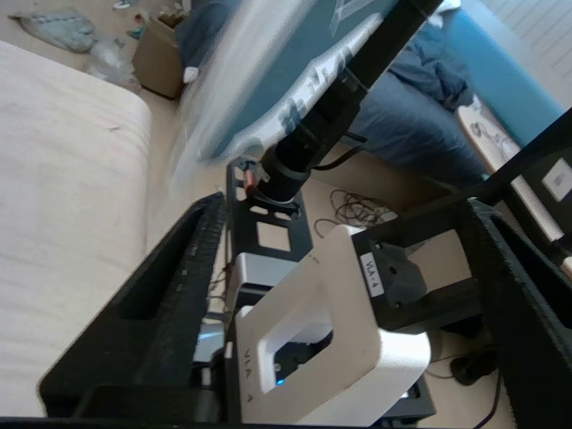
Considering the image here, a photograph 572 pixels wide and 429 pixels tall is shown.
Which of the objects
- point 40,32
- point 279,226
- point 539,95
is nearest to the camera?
point 279,226

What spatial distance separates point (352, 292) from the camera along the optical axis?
0.330 metres

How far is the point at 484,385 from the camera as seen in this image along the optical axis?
1.748 metres

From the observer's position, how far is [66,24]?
162.1 centimetres

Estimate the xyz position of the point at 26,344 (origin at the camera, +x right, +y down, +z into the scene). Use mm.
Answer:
(-149, 75, 233)

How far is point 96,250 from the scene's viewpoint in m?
0.295

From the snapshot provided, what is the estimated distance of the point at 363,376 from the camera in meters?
0.298

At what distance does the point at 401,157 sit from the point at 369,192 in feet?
1.023

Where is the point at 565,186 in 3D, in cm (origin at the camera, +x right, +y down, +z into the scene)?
(20.5, -2.1, 26.9)

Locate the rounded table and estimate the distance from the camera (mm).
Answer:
[20,178], 296 mm

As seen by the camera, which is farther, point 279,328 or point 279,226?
point 279,226

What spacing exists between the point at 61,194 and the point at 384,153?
1626 mm

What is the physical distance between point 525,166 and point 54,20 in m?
1.851

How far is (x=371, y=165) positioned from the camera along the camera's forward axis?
1.915 m

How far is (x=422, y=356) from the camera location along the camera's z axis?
309 millimetres

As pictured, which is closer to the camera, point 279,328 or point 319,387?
point 319,387

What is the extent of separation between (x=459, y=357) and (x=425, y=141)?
3.282 ft

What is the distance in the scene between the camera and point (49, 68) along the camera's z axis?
380 mm
